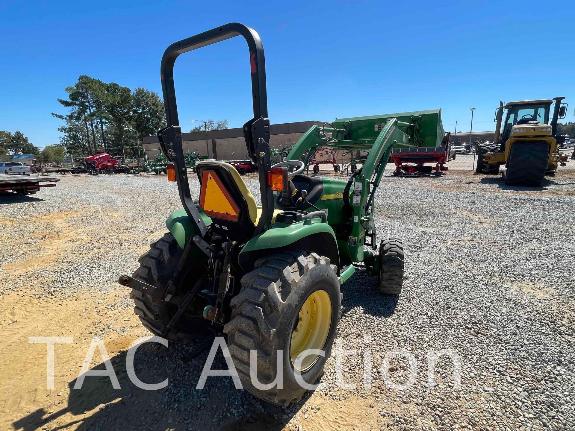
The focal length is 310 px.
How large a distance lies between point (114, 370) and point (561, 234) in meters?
7.98

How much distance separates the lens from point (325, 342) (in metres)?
2.59

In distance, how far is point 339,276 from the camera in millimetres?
3244

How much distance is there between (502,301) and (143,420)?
3.97 m

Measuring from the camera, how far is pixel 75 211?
10016 mm

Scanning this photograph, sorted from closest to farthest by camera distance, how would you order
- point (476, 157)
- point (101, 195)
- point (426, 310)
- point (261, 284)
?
point (261, 284), point (426, 310), point (101, 195), point (476, 157)

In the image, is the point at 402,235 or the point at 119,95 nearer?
the point at 402,235

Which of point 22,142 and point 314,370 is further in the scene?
point 22,142

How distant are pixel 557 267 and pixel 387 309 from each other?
3079 millimetres

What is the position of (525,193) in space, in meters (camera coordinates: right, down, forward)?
(8.29, -0.76, 10.77)

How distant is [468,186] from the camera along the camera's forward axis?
42.9 ft

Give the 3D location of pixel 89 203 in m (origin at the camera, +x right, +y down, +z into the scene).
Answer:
(-7.39, -0.43, 11.56)

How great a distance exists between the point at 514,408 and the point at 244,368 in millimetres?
2023

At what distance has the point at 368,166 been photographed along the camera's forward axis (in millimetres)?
3568

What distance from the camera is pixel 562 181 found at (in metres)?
13.4

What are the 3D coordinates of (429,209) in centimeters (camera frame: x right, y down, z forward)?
(423, -18, 920)

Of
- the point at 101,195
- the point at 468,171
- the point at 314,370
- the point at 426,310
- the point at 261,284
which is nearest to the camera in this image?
the point at 261,284

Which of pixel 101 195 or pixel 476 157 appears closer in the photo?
pixel 101 195

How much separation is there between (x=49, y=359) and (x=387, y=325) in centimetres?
332

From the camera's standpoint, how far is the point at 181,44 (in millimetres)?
2240

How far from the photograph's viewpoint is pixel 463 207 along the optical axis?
30.2 ft

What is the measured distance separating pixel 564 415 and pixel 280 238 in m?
2.37

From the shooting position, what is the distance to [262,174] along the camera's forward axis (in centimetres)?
209
